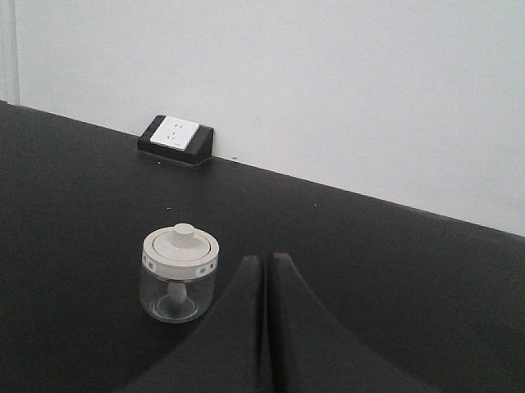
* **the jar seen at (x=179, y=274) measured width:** 8 cm
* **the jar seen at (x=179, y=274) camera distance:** 41 cm
